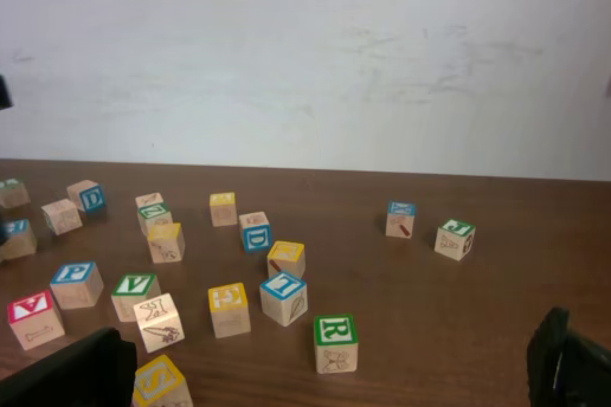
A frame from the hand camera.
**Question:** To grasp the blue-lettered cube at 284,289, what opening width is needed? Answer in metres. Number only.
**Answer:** 0.040

